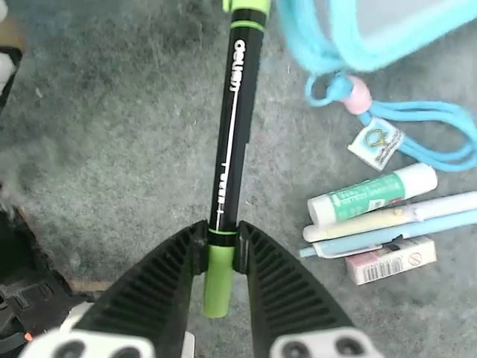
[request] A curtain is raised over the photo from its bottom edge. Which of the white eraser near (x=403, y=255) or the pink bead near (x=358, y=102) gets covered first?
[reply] the white eraser
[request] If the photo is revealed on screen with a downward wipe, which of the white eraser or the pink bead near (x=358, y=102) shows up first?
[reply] the pink bead
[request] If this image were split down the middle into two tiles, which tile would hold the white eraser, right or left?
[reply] right
